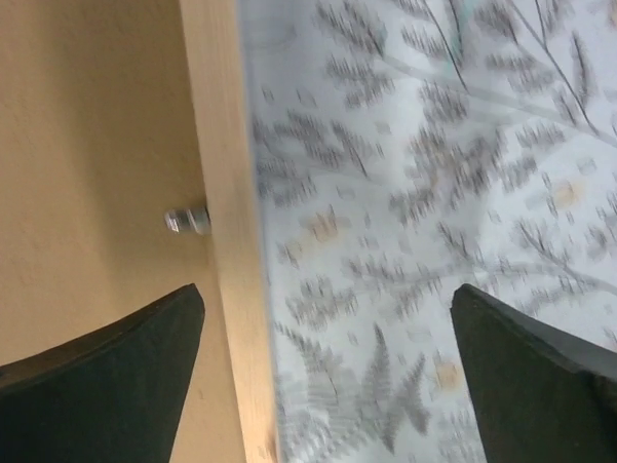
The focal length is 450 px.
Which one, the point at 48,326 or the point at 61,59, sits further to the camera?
the point at 48,326

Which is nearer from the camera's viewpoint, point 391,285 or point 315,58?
point 315,58

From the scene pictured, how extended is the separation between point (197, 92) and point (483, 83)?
0.10 metres

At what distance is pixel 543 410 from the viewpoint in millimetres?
83

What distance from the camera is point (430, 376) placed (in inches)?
7.98

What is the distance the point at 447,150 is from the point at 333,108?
4.5 cm

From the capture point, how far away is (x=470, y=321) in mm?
127

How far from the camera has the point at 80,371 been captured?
8.0 cm

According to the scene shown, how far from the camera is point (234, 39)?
141 mm

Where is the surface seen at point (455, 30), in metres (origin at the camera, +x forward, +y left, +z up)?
(0.147, -0.049, 0.067)

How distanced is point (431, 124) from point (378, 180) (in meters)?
0.03

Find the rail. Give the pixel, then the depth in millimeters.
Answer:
[222, 193], 157 millimeters

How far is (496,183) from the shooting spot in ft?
0.55

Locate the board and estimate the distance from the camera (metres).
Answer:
(33, 142), 0.155 metres

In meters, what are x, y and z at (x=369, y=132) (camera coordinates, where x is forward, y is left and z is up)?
(0.159, -0.022, 0.035)

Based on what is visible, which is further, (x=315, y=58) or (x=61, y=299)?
(x=61, y=299)

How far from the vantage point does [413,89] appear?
0.504ft

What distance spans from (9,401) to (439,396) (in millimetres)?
187

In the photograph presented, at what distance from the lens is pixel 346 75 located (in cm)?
15.1
